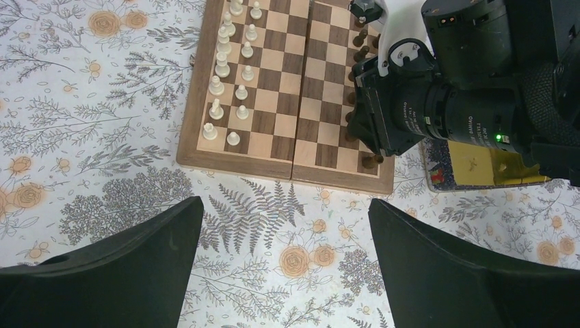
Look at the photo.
the spot at <184, 77> or the spot at <382, 141> nearer camera:
spot at <382, 141>
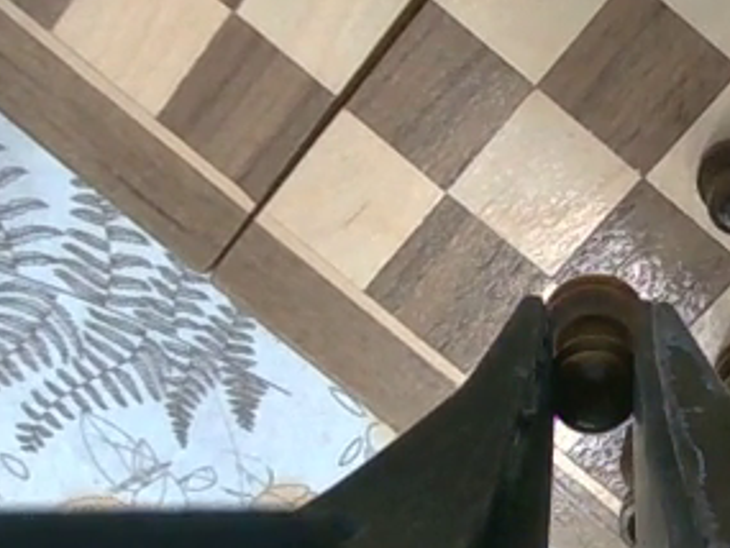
the spot at <654, 387> or the spot at <490, 177> nearer camera:
spot at <654, 387>
